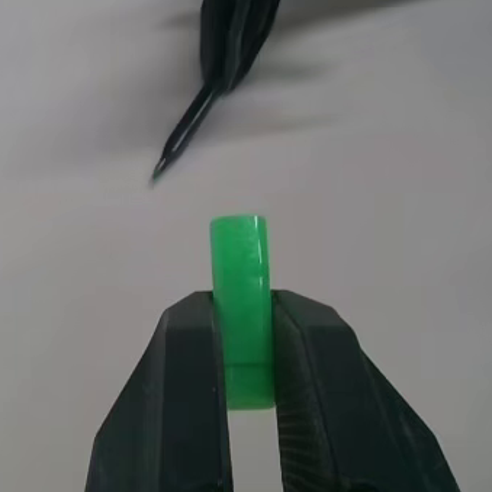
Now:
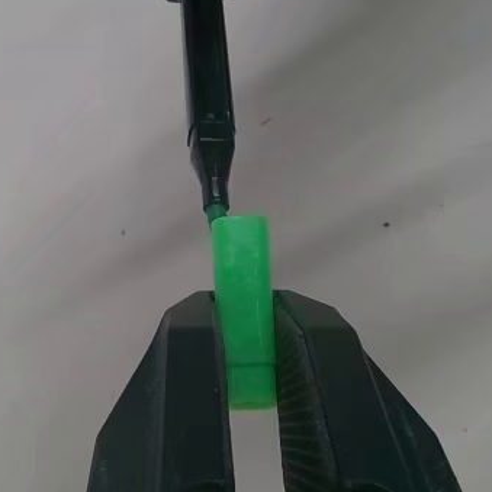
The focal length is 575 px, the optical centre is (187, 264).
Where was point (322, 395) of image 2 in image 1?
on the gripper
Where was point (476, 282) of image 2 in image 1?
[351, 261]
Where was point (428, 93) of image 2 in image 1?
[372, 124]
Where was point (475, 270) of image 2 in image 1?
[353, 253]
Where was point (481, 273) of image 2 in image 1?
[356, 256]
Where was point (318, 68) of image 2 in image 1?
[302, 78]
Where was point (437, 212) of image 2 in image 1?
[344, 208]
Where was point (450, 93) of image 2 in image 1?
[386, 129]
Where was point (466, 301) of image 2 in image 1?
[339, 271]
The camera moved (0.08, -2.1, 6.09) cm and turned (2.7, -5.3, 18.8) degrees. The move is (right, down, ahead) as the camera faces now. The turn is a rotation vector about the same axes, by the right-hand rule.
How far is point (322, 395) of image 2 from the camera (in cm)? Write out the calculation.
In image 1: it moves with the camera, so can't triangulate
Depth by eye ≈ 6.8 cm
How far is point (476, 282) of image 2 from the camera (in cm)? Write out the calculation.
In image 1: (351, 261)
Lens distortion: small
With the camera's turn undone = (351, 261) rotated by (-2.7, 5.3, -18.8) degrees = (403, 225)
Parallax in x = 403 - 476 = -73 px
Pixels from centre = 403 - 187 = 216 px
Depth = (focal length * move right - pixels from centre * move ahead) / parallax = (575 * 0.08 - 216 * 6.09) / (-73) = (46 - 1315.44) / (-73) = -1269.44 / (-73) = 17.4 cm
